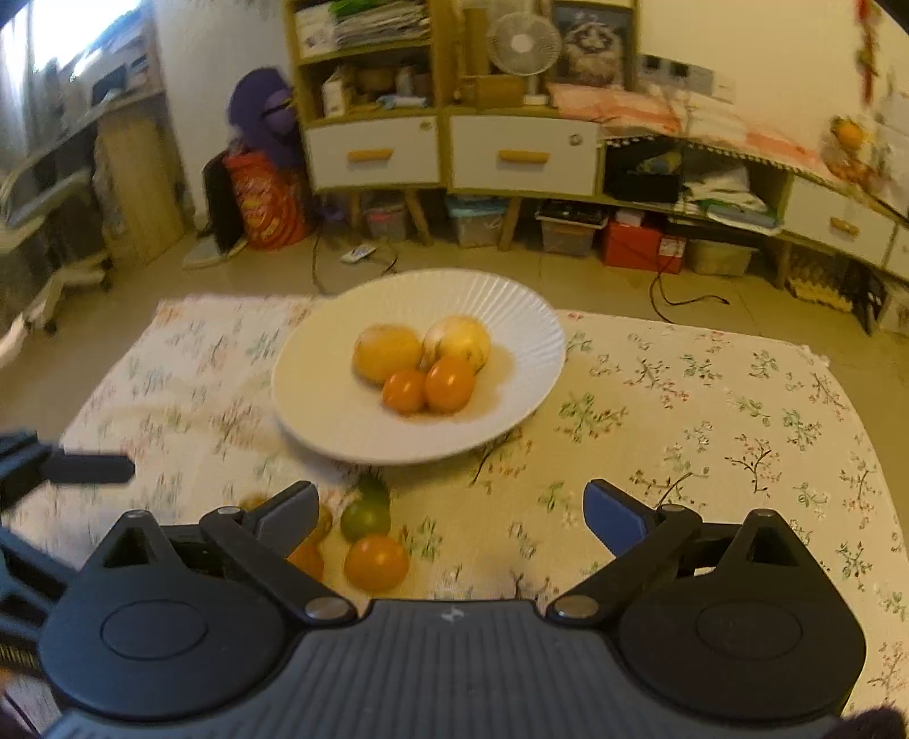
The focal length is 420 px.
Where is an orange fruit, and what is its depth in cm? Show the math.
Location: (449, 381)
Edge pixels: (450, 356), (450, 412)
Size in the image = 412 - 356 = 56 px
Actual size: about 3.6 cm
Depth = focal length * actual size / size in the image = 420 * 3.6 / 56 = 27.0 cm
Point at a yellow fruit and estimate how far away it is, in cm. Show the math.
Location: (386, 350)
Edge pixels: (354, 366), (416, 335)
Size in the image = sqrt((416 - 354)^2 + (366 - 335)^2) = 69 px
Actual size: about 5.0 cm
Depth = focal length * actual size / size in the image = 420 * 5.0 / 69 = 30.4 cm
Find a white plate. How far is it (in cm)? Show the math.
Location: (323, 403)
Edge pixels: (273, 397), (563, 335)
Size in the image = sqrt((563 - 273)^2 + (397 - 335)^2) = 297 px
Actual size: about 20.4 cm
Depth = focal length * actual size / size in the image = 420 * 20.4 / 297 = 28.8 cm
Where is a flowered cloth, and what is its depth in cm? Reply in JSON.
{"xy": [721, 424], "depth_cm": 27.4}
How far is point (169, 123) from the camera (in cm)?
118.3
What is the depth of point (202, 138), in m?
1.230
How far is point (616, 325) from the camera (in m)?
0.365
